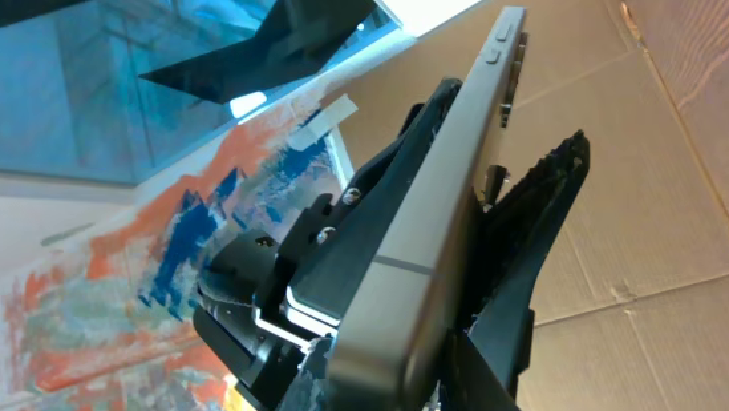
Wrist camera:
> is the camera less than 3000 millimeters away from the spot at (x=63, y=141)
Yep.
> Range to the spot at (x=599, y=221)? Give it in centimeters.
69.2 centimeters.
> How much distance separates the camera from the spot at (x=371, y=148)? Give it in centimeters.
83.5 centimeters.
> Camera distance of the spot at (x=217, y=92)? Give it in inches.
36.0 inches.
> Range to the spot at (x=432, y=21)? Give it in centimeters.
79.6 centimeters.
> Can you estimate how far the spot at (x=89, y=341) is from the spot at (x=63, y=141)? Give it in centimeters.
54.3 centimeters.
